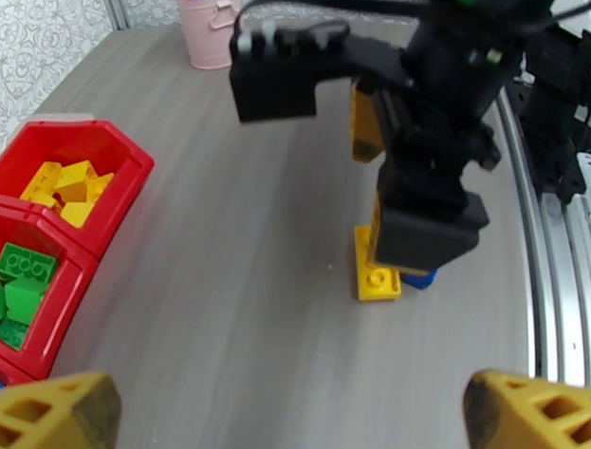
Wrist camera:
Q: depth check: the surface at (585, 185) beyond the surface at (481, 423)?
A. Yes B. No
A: A
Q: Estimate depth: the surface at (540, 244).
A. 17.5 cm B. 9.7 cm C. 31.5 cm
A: C
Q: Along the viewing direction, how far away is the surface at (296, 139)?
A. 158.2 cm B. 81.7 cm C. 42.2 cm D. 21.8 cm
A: C
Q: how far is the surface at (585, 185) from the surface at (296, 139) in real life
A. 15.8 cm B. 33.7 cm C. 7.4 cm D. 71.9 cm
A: B
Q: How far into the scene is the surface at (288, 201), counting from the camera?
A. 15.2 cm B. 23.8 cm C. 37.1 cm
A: C
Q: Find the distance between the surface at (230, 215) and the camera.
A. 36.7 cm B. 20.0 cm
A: A
